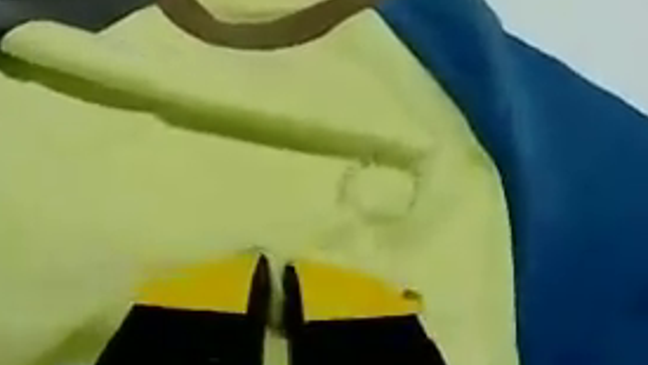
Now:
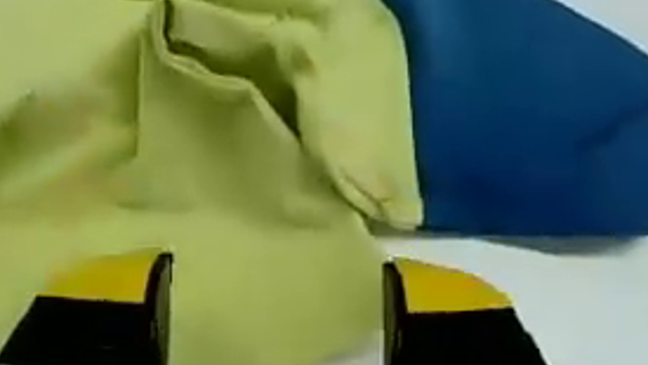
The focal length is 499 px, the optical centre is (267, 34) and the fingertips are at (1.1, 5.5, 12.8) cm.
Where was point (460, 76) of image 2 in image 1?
[560, 220]
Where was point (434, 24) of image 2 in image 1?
[531, 163]
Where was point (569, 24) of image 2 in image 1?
out of view
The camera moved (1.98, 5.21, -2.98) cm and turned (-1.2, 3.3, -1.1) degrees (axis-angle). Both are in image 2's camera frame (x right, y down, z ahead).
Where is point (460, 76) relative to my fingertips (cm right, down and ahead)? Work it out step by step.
In image 1: (560, 220)
Lens distortion: too large to triangulate
Depth ≈ 18.4 cm
Right of the camera ≈ 7.6 cm
Down from the camera ≈ 1.6 cm
Offset = (right, down, depth) - fingertips = (7.6, 1.6, 18.4) - (1.1, 5.5, 12.8) = (6.5, -3.9, 5.6) cm
Between the fingers? no
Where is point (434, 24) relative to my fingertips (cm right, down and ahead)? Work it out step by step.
In image 1: (531, 163)
Lens distortion: too large to triangulate
Depth ≈ 20.2 cm
Right of the camera ≈ 7.1 cm
Down from the camera ≈ -0.4 cm
Offset = (right, down, depth) - fingertips = (7.1, -0.4, 20.2) - (1.1, 5.5, 12.8) = (6.0, -5.9, 7.4) cm
Between the fingers? no
